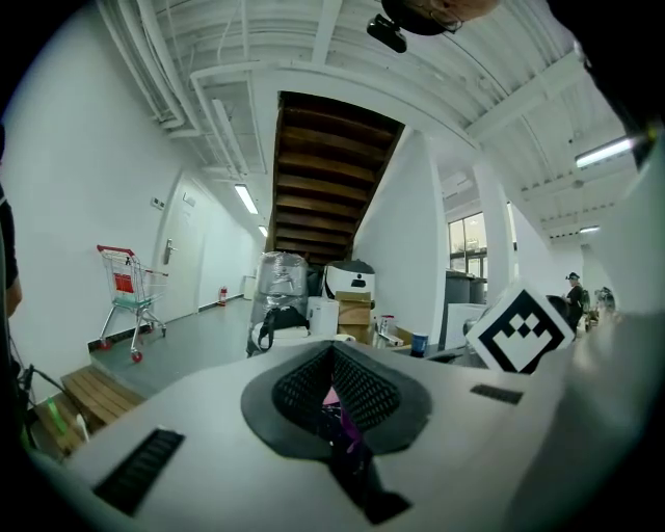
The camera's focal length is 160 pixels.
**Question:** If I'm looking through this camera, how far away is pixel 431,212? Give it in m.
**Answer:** It's 1.12 m away.

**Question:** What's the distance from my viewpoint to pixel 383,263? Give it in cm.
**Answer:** It's roughly 179 cm from the lens.

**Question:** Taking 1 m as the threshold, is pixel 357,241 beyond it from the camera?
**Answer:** yes

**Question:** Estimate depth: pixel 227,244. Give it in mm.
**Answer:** 3334 mm from the camera.

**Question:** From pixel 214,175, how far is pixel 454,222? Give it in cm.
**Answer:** It comes to 924 cm.

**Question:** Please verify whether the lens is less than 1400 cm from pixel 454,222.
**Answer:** yes

